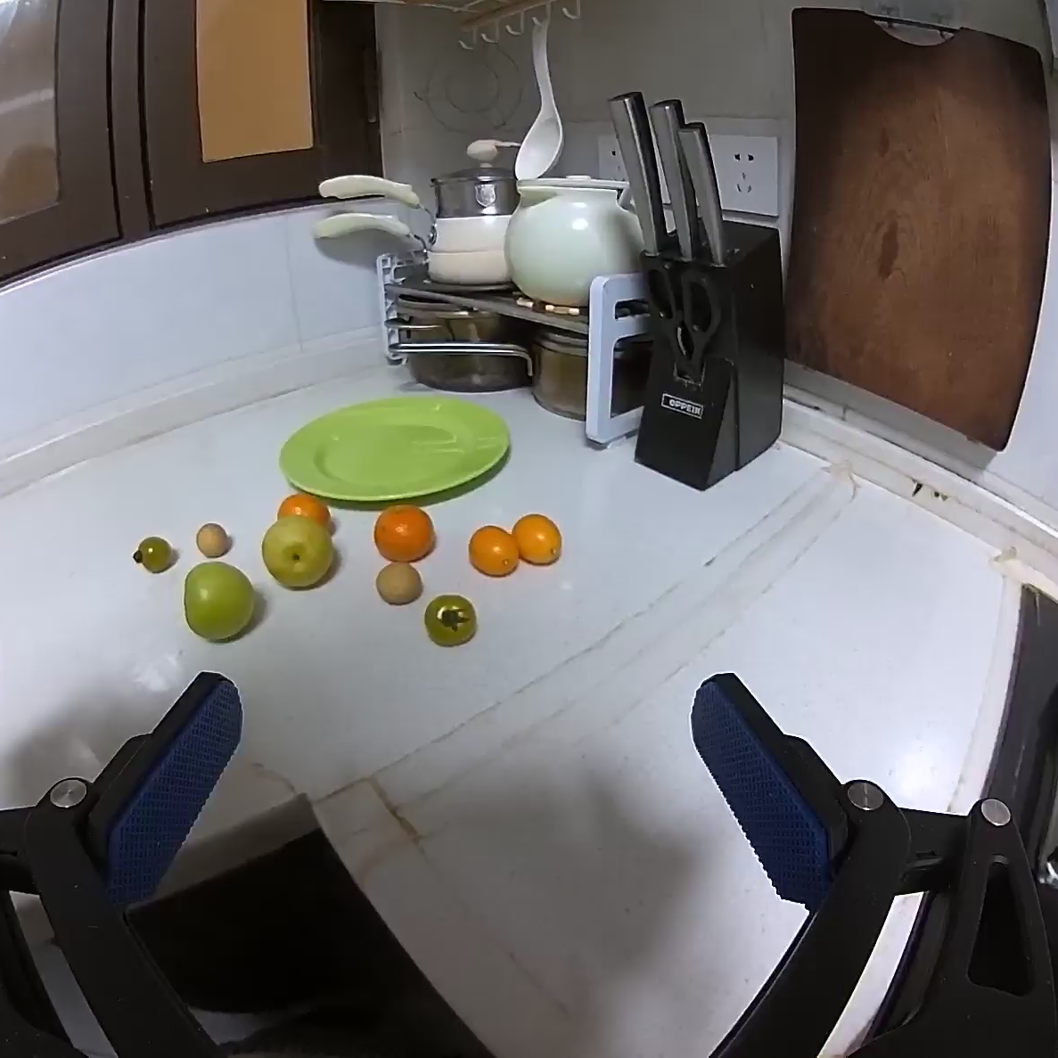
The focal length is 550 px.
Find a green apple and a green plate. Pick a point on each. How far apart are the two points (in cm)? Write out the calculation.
Green apple: at (298, 548), depth ≈ 34.8 cm
Green plate: at (392, 448), depth ≈ 54.0 cm
Difference in the image plane ≈ 9.4 cm
Depth difference = 54.0 − 34.8 = 19.2 cm
Total distance = √(difference in the image plane² + depth difference²) = √(9.4² + 19.2²) = 21.4 cm
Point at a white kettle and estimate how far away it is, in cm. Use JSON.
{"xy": [575, 231], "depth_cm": 44.8}
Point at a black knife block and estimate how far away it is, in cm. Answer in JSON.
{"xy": [709, 420], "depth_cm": 42.9}
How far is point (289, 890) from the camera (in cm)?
20.6
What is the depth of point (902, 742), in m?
0.219
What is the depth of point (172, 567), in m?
0.391
